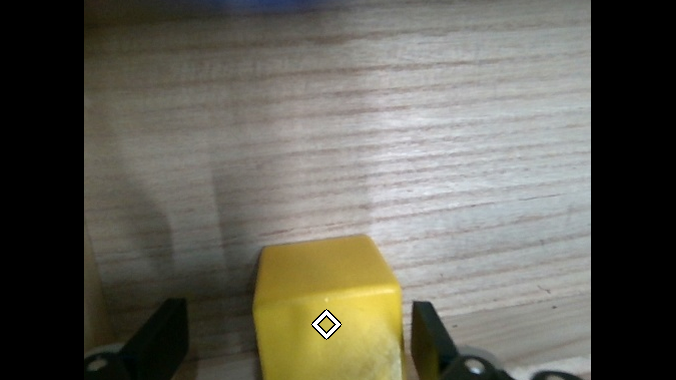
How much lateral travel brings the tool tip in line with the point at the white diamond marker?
Probably 1.0 cm right.
